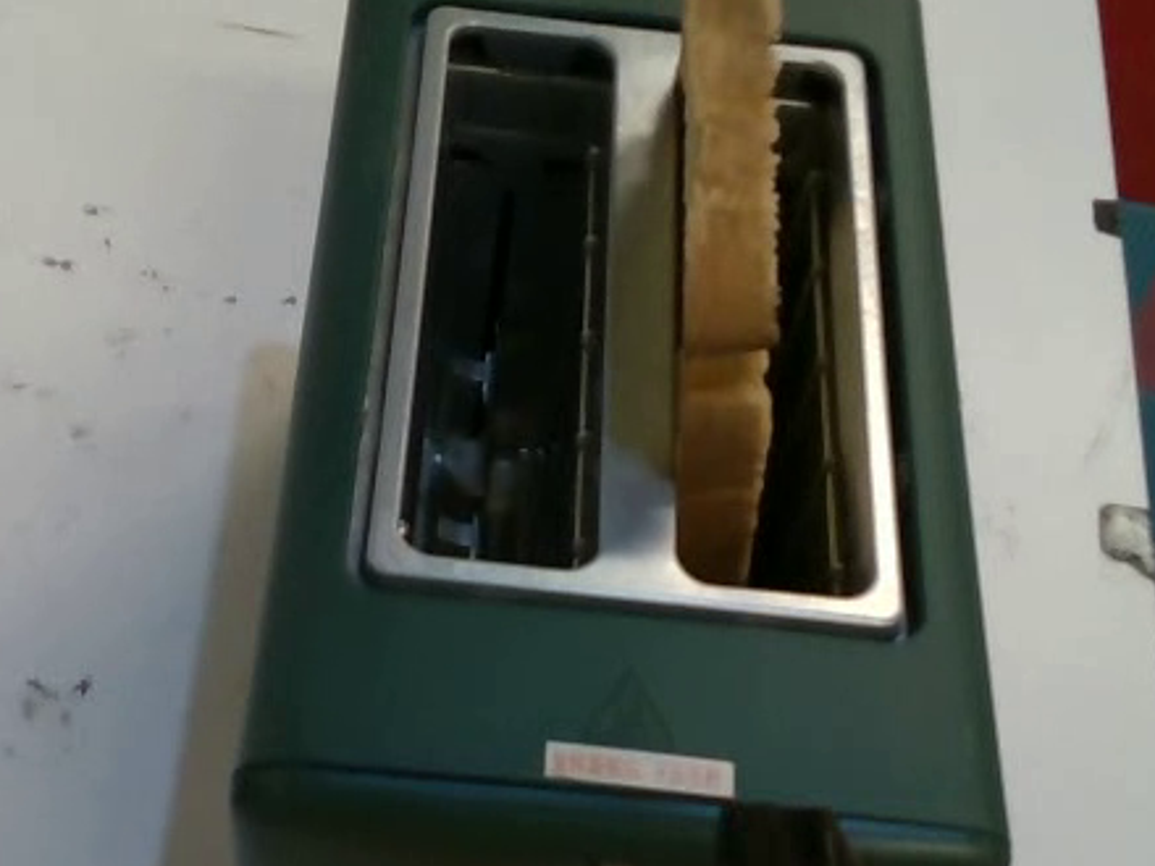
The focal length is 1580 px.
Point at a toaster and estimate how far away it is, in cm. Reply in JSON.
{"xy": [447, 783], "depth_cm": 24.5}
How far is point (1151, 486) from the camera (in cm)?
111.6
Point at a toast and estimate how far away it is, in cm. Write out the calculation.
Pixel: (725, 284)
Edge pixels: (681, 287), (778, 289)
Size in the image = sqrt((778 - 681)**2 + (289 - 287)**2) = 97 px
Physical size ~ 1.5 cm
Depth = focal length * physical size / size in the image = 1580 * 1.5 / 97 = 24.4 cm
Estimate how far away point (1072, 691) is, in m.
0.45
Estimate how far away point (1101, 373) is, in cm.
50.2
